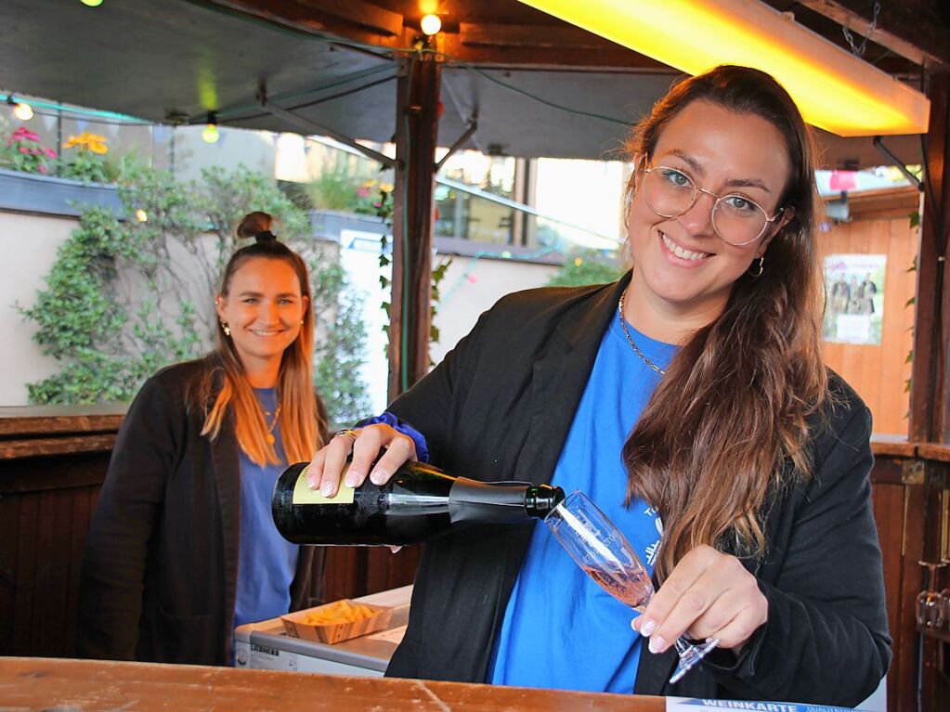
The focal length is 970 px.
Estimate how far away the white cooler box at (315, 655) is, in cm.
183.2
